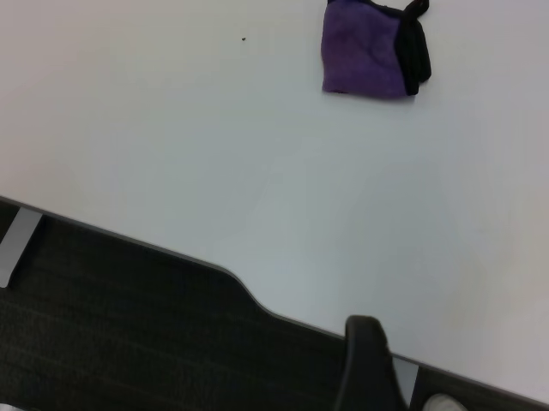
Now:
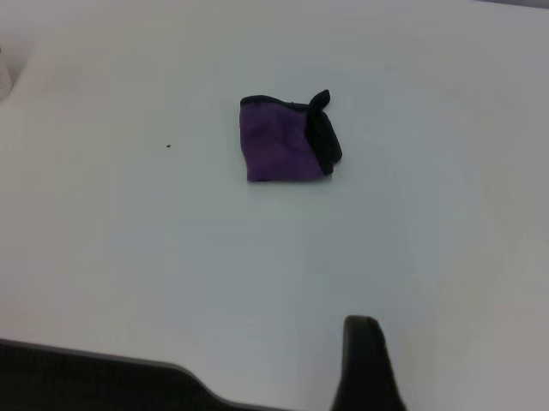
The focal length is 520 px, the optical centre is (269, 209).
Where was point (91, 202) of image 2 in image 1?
[157, 89]
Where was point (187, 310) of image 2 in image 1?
[241, 217]
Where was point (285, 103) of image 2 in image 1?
[377, 5]
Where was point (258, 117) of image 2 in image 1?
[345, 18]
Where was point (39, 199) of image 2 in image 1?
[106, 78]
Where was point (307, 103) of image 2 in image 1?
[402, 8]
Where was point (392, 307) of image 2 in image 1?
[454, 249]
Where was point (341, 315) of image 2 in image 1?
[398, 248]
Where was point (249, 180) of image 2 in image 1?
[323, 89]
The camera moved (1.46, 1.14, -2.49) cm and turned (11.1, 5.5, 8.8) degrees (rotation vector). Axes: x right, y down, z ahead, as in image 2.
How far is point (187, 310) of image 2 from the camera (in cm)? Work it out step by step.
In image 1: (241, 217)
Lens distortion: small
With the camera's turn undone = (241, 217) rotated by (-11.1, -5.5, -8.8) degrees = (199, 328)
Shift in y = 328 − 310 = 18 px
Pixels from centre = 328 − 209 = 119 px
Depth = (focal length × move down − pixels from centre × move ahead) / shift = (520 × 1.14 − 119 × (-2.49)) / 18 = (592.8 − (-296.31)) / 18 = 889.11 / 18 = 49.4 cm
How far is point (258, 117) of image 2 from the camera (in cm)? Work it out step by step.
In image 1: (345, 18)
Lens distortion: small
With the camera's turn undone = (345, 18) rotated by (-11.1, -5.5, -8.8) degrees = (271, 122)
Shift in x = 271 − 258 = 13 px
Pixels from centre = 271 − 269 = 2 px
Depth = (focal length × move right − pixels from centre × move ahead) / shift = (520 × 1.46 − 2 × (-2.49)) / 13 = (759.2 − (-4.98)) / 13 = 764.18 / 13 = 58.8 cm
